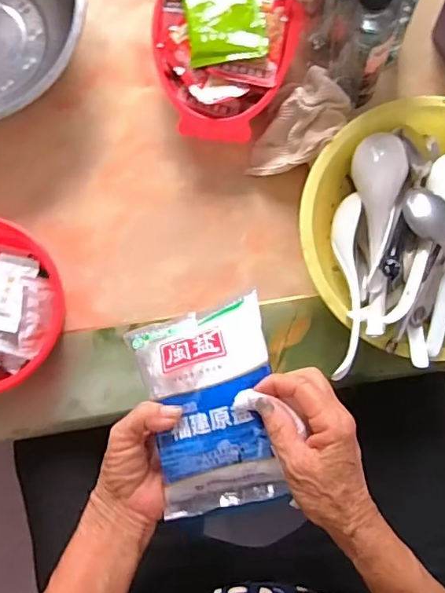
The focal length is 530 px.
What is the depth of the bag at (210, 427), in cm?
41.7
